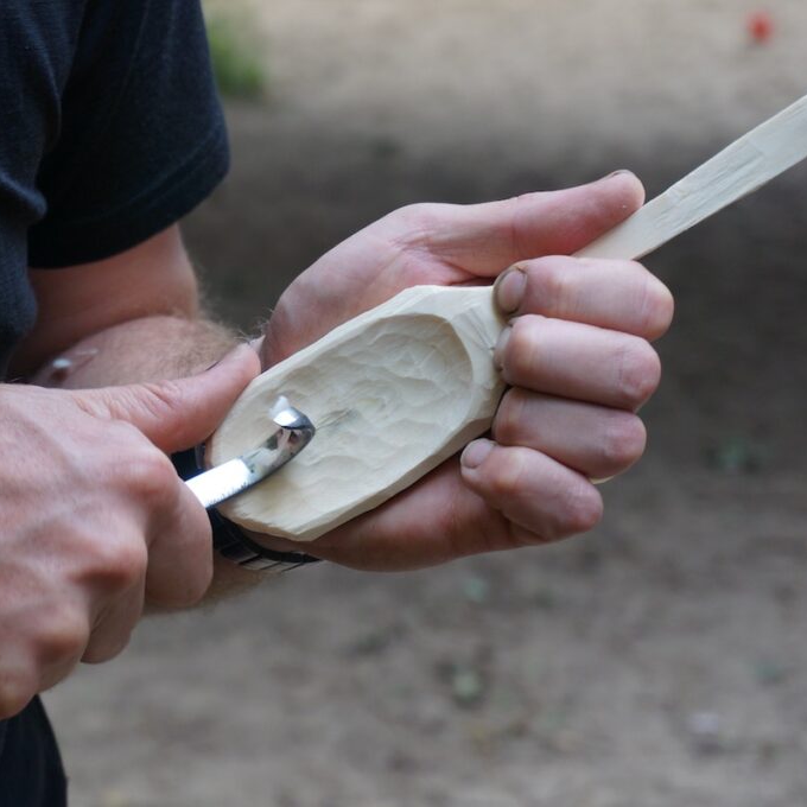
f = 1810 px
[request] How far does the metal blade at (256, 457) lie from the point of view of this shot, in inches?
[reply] 23.0 in
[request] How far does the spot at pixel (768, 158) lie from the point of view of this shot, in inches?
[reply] 20.5 in
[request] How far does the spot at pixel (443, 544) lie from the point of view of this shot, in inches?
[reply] 22.9 in
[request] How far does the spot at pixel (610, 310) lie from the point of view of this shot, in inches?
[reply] 21.1 in
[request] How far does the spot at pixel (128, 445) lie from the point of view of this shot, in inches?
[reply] 19.9 in
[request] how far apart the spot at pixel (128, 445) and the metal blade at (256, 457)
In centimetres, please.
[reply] 8.5 cm
